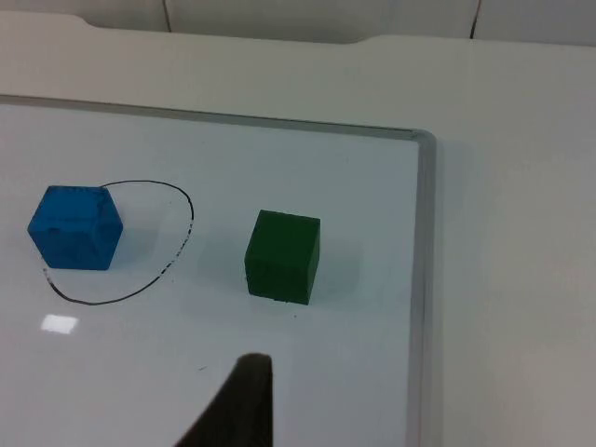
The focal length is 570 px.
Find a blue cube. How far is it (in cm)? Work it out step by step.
Location: (77, 226)
Opposite edges: (28, 227), (122, 229)
Size in the image = √((122 - 28)² + (229 - 227)²) = 94 px
Actual size ≈ 7.5 cm
Distance = focal length × actual size / size in the image = 570 × 7.5 / 94 = 45.5 cm
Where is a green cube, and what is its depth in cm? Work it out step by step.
Location: (284, 256)
Opposite edges: (274, 300), (289, 214)
Size in the image = √((289 - 274)² + (300 - 214)²) = 87 px
Actual size ≈ 6.8 cm
Distance = focal length × actual size / size in the image = 570 × 6.8 / 87 = 44.6 cm
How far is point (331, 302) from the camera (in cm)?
43.8
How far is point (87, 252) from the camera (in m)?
0.447
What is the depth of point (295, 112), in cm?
60.5
